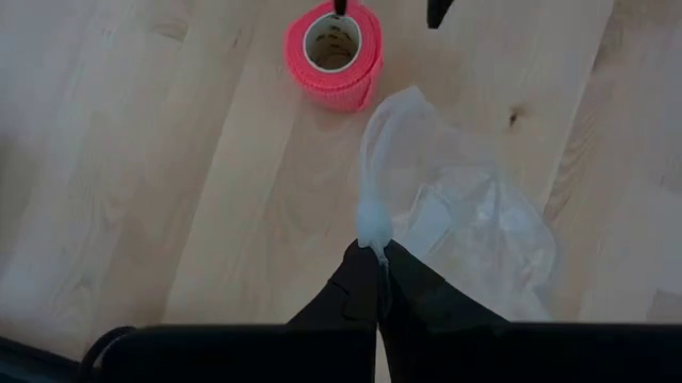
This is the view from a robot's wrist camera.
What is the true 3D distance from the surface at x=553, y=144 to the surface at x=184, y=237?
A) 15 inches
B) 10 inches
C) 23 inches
B
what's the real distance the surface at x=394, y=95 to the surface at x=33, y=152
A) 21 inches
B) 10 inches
B
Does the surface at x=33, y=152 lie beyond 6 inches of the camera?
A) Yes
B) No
A
